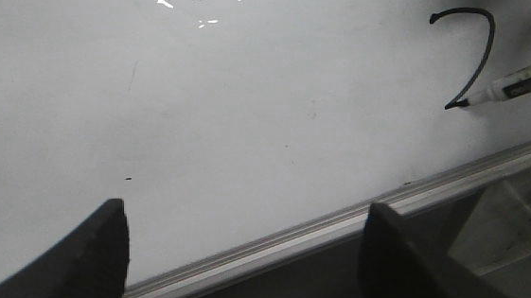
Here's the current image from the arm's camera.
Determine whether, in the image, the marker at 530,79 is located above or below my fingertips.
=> above
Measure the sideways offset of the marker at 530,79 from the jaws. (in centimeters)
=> right 17.5 centimeters
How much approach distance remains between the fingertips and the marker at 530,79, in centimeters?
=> about 17.2 centimeters
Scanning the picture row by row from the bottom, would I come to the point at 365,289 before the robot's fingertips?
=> yes
